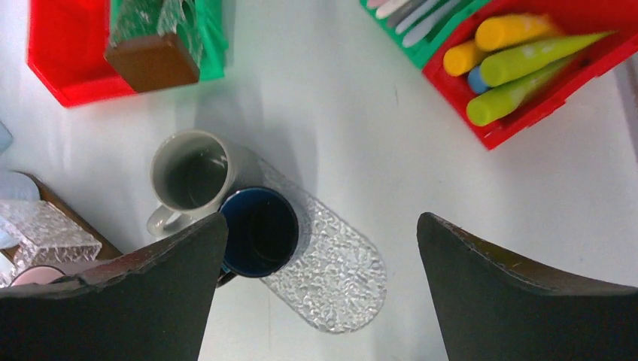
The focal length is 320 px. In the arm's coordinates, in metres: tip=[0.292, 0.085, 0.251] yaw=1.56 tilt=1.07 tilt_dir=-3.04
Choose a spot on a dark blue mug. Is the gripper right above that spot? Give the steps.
Dark blue mug: at (262, 219)
Spot straight below the gripper: (362, 232)
Error right in the picture: about -0.119 m
Error up in the picture: about 0.015 m
Picture right, in the arm's axes = (cos(yaw), sin(yaw)) = (cos(1.56), sin(1.56)) = (0.011, 1.000)
Picture up, in the arm's axes = (-sin(yaw), cos(yaw)) = (-1.000, 0.011)
Move = error right * picture right + error up * picture up = -0.119 * (0.011, 1.000) + 0.015 * (-1.000, 0.011) = (-0.016, -0.119) m
Goal = tip + move = (0.292, 0.085) + (-0.016, -0.119) = (0.276, -0.034) m
Distance to move = sqrt((-0.016)^2 + (-0.119)^2) = 0.120 m
Lined up (within 0.02 m)? 0.120 >= 0.02, so no
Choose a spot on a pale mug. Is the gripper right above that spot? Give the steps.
Pale mug: at (205, 167)
Spot straight below the gripper: (362, 232)
Error right in the picture: about -0.199 m
Error up in the picture: about 0.083 m
Picture right, in the arm's axes = (cos(yaw), sin(yaw)) = (cos(1.56), sin(1.56)) = (0.011, 1.000)
Picture up, in the arm's axes = (-sin(yaw), cos(yaw)) = (-1.000, 0.011)
Move = error right * picture right + error up * picture up = -0.199 * (0.011, 1.000) + 0.083 * (-1.000, 0.011) = (-0.085, -0.198) m
Goal = tip + move = (0.292, 0.085) + (-0.085, -0.198) = (0.207, -0.113) m
Distance to move = sqrt((-0.085)^2 + (-0.198)^2) = 0.215 m
Lined up (within 0.02 m)? 0.215 >= 0.02, so no
